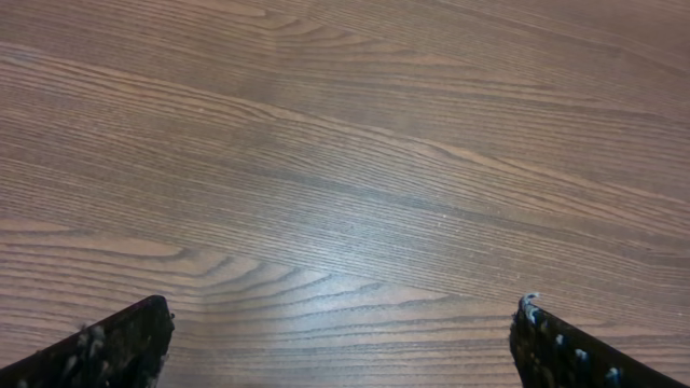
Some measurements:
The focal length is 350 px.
estimated depth of the point at (544,57) ... 47 cm
spatial distance the point at (192,86) to the point at (150,365) ... 33 cm
depth of the point at (150,365) ... 9 cm
distant one of the point at (262,26), the point at (390,324) ... the point at (262,26)
the point at (381,259) distance from viewpoint ... 34 cm
